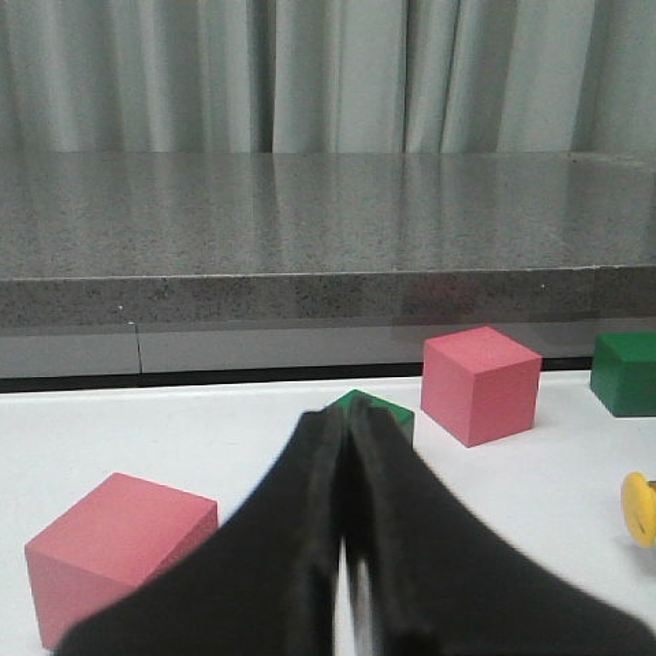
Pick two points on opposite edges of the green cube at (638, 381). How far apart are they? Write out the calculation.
Real size ≈ 6.5 cm
Edges: (638, 332), (638, 416)
Size in pixels = 416 − 332 = 84 px
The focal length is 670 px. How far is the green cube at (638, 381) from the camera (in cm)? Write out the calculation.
Depth = focal length × real size / size in pixels = 670 × 6.5 / 84 = 51.8 cm
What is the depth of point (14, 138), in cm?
106.2
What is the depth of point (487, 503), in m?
0.416
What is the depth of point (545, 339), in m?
0.555
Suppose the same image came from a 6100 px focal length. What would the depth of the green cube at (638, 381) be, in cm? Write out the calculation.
Depth = focal length × real size / size in pixels = 6100 × 6.5 / 84 = 472.0 cm
